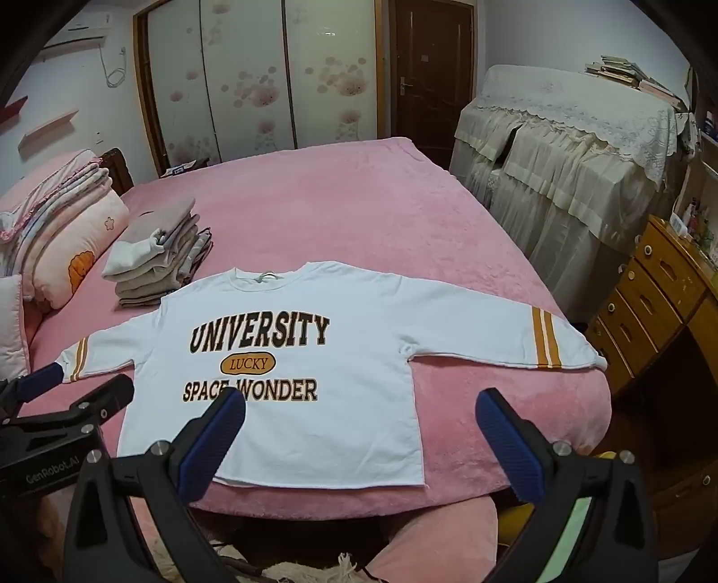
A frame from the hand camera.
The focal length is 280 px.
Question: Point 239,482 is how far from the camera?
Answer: 29.1cm

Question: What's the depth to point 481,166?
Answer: 138.7cm

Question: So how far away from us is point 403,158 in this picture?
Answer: 112.1cm

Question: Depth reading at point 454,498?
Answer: 29.1cm

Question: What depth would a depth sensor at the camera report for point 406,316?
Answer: 47.2cm

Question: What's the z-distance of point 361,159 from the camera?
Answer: 114.4cm

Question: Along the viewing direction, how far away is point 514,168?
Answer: 109.9cm

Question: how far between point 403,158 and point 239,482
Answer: 129.7cm

